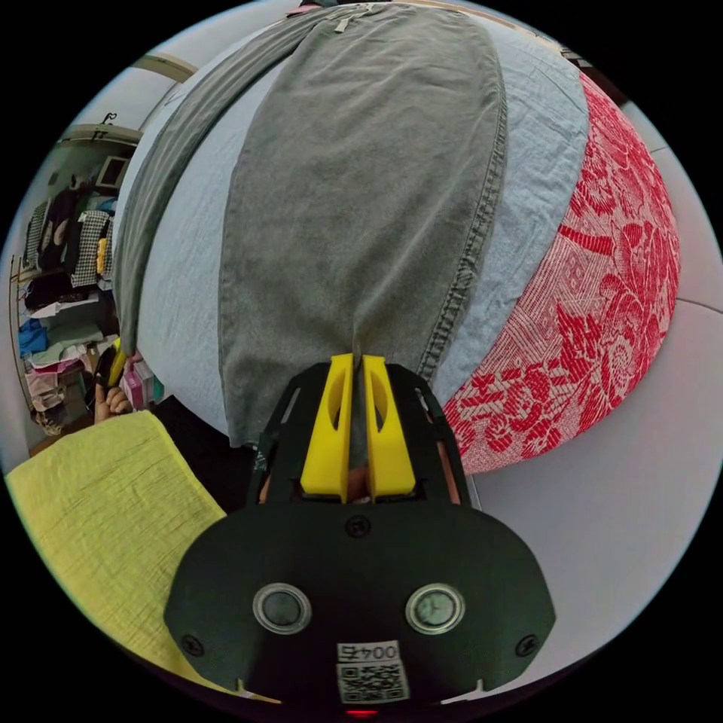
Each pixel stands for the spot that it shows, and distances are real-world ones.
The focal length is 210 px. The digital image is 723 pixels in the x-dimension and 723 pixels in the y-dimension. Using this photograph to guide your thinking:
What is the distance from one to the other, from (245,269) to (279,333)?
3.96 inches

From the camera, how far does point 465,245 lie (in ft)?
0.584

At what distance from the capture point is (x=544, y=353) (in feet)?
0.665

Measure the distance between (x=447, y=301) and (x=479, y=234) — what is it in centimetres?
8.0

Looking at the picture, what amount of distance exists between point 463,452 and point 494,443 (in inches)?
1.81

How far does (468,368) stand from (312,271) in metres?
0.208

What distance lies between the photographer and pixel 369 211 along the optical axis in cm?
19.2

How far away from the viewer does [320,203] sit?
7.76 inches

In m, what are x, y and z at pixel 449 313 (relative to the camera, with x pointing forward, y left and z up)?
(0.201, -0.088, 0.056)

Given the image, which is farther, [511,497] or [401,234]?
[511,497]

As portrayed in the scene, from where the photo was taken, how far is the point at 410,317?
21.4cm

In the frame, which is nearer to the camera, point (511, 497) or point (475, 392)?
point (475, 392)

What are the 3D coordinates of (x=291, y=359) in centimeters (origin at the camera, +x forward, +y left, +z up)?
(25.5, 9.0, 1.1)

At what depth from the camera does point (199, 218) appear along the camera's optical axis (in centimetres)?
22.7

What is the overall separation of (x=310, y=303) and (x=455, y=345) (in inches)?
6.66

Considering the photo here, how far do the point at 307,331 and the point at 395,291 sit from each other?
111 mm

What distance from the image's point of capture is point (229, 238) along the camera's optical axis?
0.735 ft

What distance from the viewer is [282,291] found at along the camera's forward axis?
0.234 m

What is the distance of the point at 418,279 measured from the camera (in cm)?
20.1

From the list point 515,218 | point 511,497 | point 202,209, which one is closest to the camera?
point 515,218

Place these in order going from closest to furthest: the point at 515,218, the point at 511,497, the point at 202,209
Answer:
1. the point at 515,218
2. the point at 202,209
3. the point at 511,497

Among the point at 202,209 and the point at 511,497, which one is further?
the point at 511,497

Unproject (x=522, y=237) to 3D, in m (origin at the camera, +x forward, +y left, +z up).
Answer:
(0.165, -0.175, 0.143)
